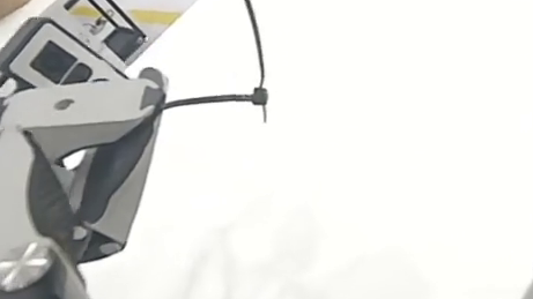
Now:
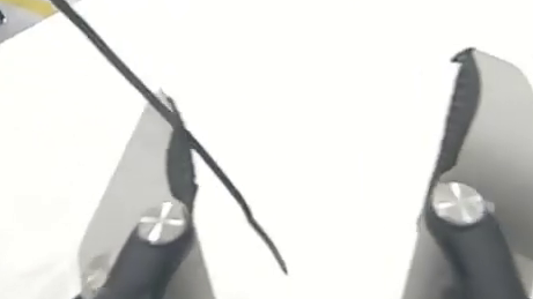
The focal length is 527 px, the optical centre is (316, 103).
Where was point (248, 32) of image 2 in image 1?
out of view
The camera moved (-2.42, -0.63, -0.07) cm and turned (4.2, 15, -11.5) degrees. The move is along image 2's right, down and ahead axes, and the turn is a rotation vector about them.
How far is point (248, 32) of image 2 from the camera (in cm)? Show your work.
Same point in image 1: out of view, so can't triangulate
Depth ~ 49.5 cm
